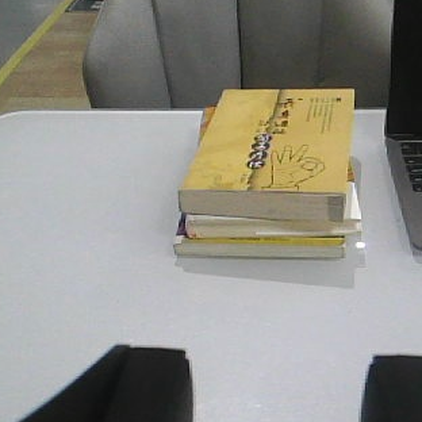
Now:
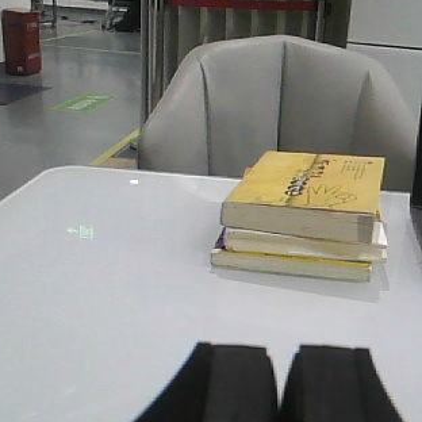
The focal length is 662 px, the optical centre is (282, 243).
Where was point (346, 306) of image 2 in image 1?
[321, 297]
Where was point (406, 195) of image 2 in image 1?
[381, 113]
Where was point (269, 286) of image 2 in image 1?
[239, 277]
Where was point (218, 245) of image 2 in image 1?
[180, 231]
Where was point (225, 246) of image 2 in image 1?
[188, 234]
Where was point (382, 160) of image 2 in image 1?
[351, 92]
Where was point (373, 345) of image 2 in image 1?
[350, 352]
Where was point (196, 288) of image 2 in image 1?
[162, 290]
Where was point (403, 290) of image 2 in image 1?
[380, 264]
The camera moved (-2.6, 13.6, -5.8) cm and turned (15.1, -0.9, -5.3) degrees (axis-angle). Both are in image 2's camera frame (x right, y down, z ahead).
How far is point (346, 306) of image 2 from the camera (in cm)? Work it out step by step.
Match in image 1: (321, 297)
Lens distortion: small
Corrected for the turn = (321, 297) rotated by (-15.1, 0.9, 5.3) degrees = (320, 485)
Parallax in y = 485 - 306 = 179 px
Pixels from centre = 485 - 243 = 242 px
Depth = (focal length * move down - pixels from centre * move ahead) / parallax = (662 * 13.6 - 242 * (-5.8)) / 179 = (9003.2 - (-1403.6)) / 179 = 10406.8 / 179 = 58.1 cm
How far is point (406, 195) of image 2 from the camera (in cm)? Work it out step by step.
Match in image 1: (381, 113)
Lens distortion: small
Corrected for the turn = (381, 113) rotated by (-15.1, 0.9, 5.3) degrees = (394, 299)
Parallax in y = 299 - 195 = 104 px
Pixels from centre = 299 - 243 = 56 px
Depth = (focal length * move down - pixels from centre * move ahead) / parallax = (662 * 13.6 - 56 * (-5.8)) / 104 = (9003.2 - (-324.8)) / 104 = 9328 / 104 = 89.7 cm
